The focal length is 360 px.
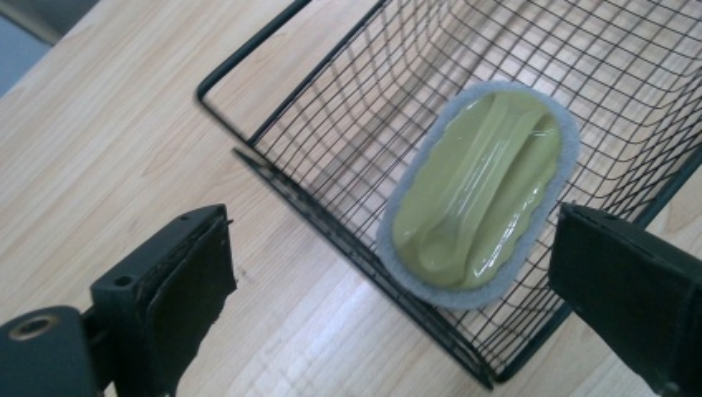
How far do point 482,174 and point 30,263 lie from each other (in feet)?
1.106

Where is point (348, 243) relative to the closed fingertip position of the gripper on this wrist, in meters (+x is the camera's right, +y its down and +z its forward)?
(-0.011, 0.021, 0.113)

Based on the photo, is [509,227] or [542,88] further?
[542,88]

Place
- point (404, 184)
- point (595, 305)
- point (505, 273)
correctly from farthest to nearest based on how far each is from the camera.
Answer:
point (404, 184) > point (505, 273) > point (595, 305)

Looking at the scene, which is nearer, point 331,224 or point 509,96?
point 509,96

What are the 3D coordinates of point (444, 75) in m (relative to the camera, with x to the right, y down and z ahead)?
(0.063, -0.084, 0.244)

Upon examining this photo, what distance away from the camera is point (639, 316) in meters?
0.067

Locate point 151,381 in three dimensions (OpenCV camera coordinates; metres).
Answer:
(-0.034, 0.031, 0.061)

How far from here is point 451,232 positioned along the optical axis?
0.170 m

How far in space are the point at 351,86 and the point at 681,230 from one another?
0.212m

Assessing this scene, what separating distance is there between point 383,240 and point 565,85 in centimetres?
15.4

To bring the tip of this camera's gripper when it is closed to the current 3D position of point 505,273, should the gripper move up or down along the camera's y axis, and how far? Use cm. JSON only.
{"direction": "down", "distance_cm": 3.0}

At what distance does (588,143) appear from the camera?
212 millimetres

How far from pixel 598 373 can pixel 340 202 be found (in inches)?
6.61

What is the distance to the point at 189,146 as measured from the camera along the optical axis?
0.900ft

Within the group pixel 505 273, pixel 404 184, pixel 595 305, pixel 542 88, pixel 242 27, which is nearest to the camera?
pixel 595 305

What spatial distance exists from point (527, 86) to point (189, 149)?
0.779ft

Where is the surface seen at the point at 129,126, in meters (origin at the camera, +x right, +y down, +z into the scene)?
(-0.182, -0.059, 0.293)

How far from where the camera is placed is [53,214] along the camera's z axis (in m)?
0.287

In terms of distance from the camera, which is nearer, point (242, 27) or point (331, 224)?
point (331, 224)

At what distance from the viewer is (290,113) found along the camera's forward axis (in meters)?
0.261

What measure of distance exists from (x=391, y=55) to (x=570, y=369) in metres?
0.222

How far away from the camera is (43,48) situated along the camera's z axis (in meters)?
1.092

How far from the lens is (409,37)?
0.256 m

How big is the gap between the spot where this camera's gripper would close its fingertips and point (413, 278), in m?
0.079

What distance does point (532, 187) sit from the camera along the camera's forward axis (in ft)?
0.605

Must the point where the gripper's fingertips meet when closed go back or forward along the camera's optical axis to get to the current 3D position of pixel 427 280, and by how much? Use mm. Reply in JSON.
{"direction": "forward", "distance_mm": 63}
